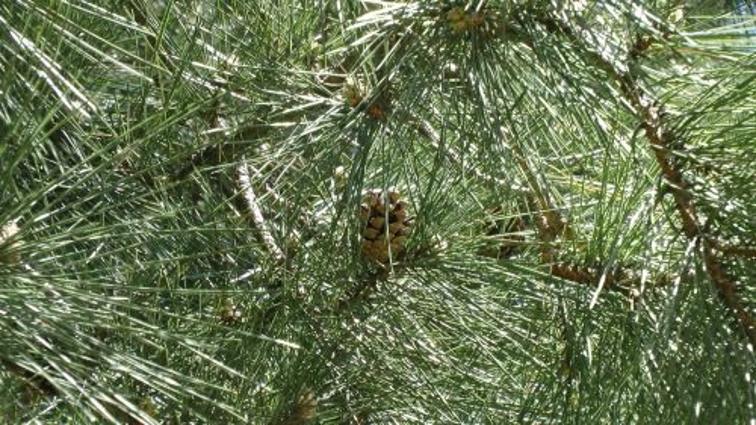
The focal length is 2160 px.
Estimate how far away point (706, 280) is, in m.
1.830
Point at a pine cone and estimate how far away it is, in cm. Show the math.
Position in the image: (384, 226)
Opposite edges: (383, 191), (383, 262)
Size in pixels = 262 - 191 = 71 px
Actual size ~ 7.2 cm
Distance = focal length * actual size / size in pixels = 2160 * 7.2 / 71 = 219.0 cm
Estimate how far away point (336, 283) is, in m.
2.190
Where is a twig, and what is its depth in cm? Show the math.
Position in the image: (257, 212)
Opposite edges: (238, 167), (278, 262)
Size in pixels = sqrt((278 - 238)**2 + (262 - 167)**2) = 103 px
Actual size ~ 11.2 cm
Distance = focal length * actual size / size in pixels = 2160 * 11.2 / 103 = 234.9 cm
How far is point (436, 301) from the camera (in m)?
2.218
